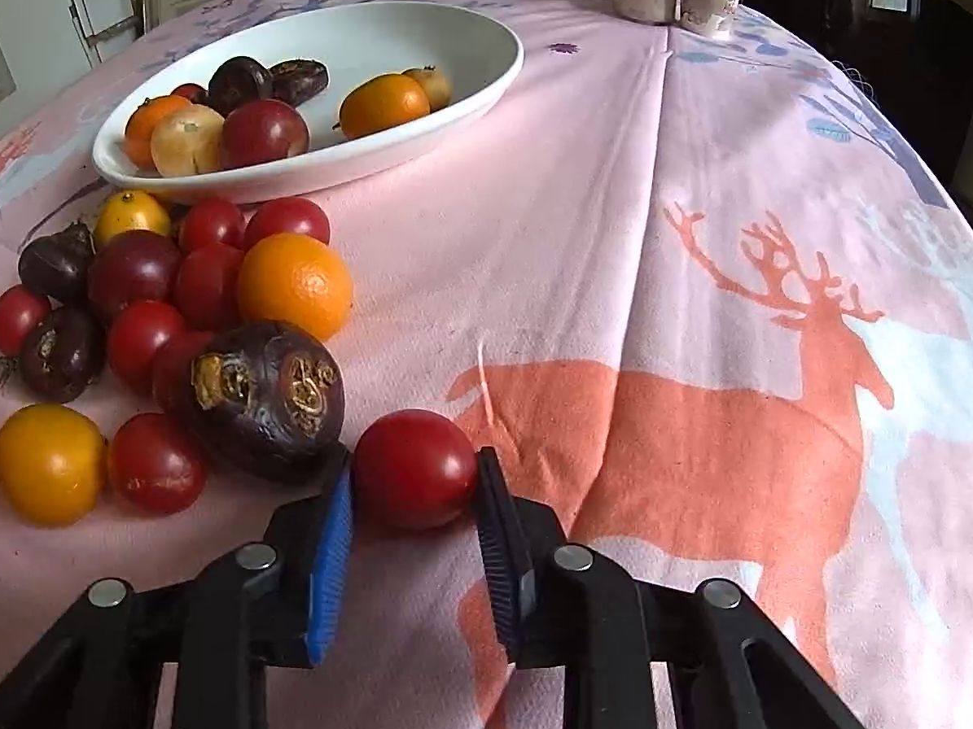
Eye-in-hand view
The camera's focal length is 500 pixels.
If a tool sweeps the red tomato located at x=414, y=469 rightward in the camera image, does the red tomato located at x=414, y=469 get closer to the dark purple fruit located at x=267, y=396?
no
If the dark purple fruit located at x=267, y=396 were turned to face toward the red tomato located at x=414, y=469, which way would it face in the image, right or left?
right
